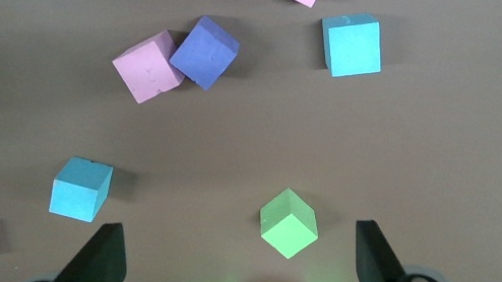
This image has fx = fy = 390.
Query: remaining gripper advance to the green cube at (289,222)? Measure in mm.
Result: 371 mm
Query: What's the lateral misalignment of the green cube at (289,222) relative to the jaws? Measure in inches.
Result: 1.8 in to the right
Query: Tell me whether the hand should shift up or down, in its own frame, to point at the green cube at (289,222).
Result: down
